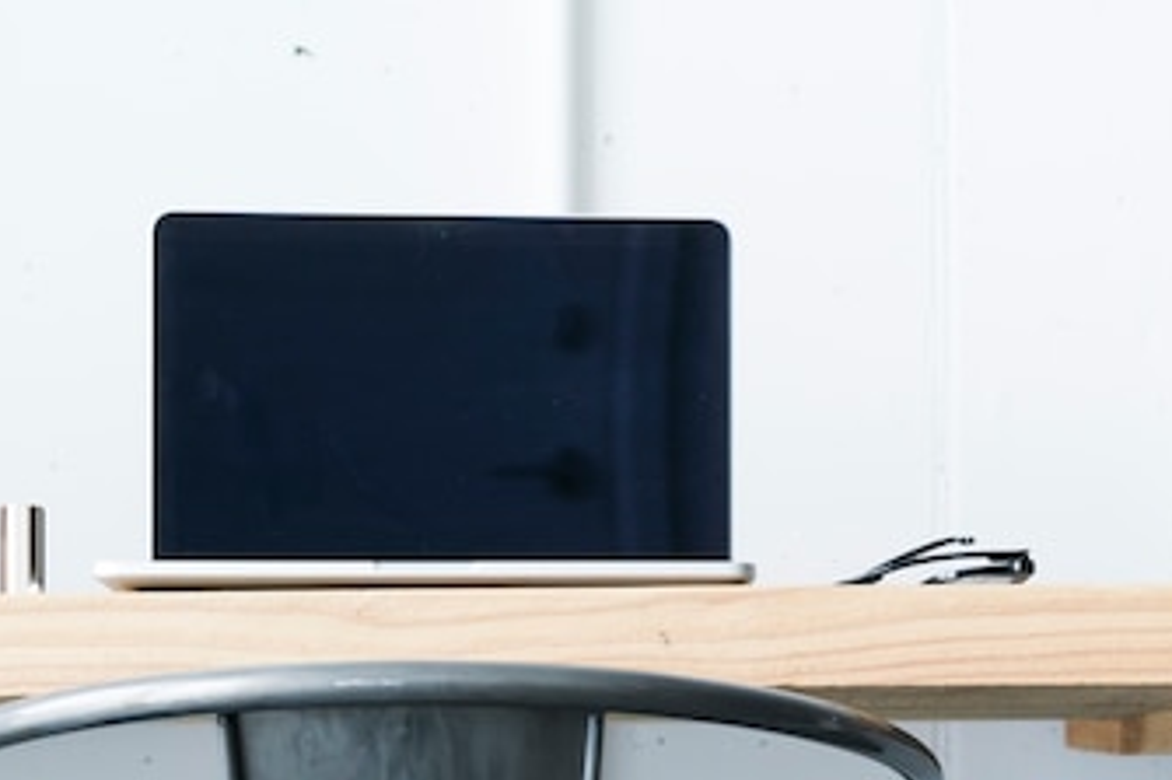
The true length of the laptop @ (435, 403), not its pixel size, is 1.1 ft.
